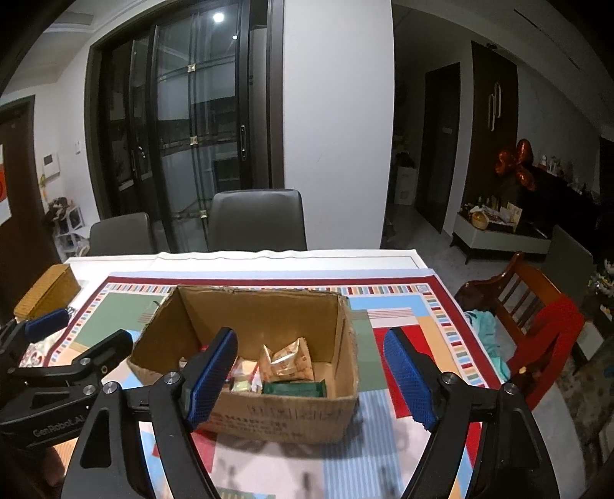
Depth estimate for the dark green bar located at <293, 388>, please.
295 mm or so.
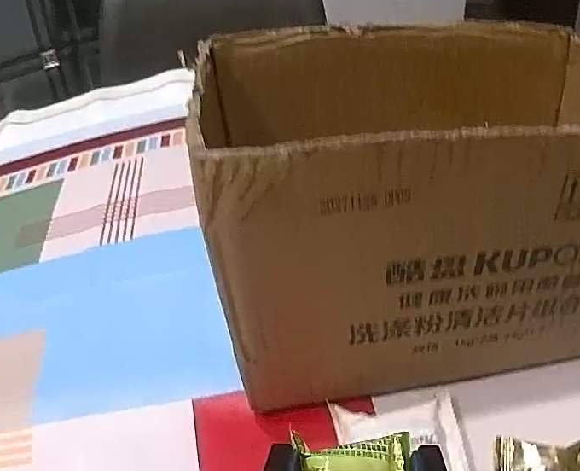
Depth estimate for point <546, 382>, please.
260 mm or so.
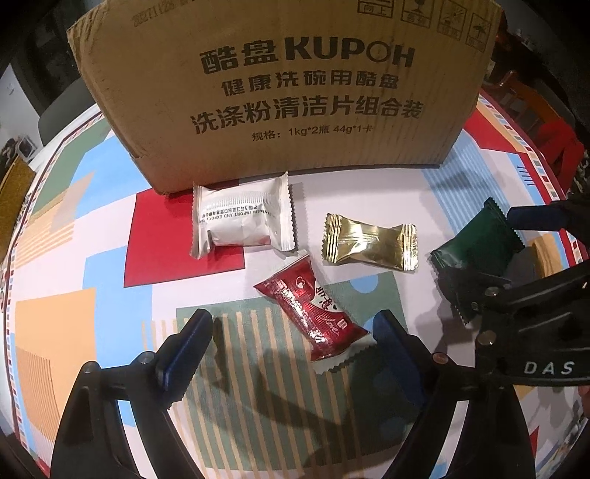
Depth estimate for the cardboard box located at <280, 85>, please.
89 mm or so.
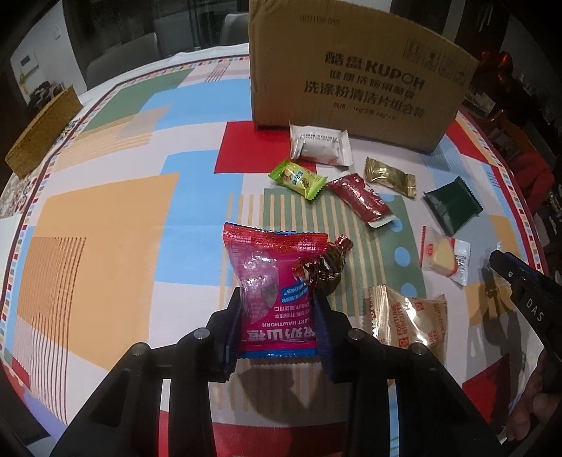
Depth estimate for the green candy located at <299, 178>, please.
171 mm or so.
